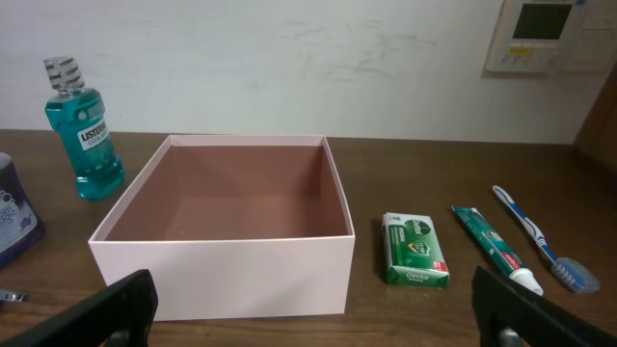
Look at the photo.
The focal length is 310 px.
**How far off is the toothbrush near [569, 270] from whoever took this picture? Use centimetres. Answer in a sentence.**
In this image, the depth of the toothbrush near [569, 270] is roughly 31.4 cm.

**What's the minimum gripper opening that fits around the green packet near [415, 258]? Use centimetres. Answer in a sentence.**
To grasp the green packet near [415, 258], the gripper must open about 5.5 cm.

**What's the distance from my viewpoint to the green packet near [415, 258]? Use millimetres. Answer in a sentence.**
Measured from the camera, the green packet near [415, 258] is 304 mm away.

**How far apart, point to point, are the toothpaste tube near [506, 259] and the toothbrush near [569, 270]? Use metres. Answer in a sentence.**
Measured point to point, the toothpaste tube near [506, 259] and the toothbrush near [569, 270] are 0.063 m apart.

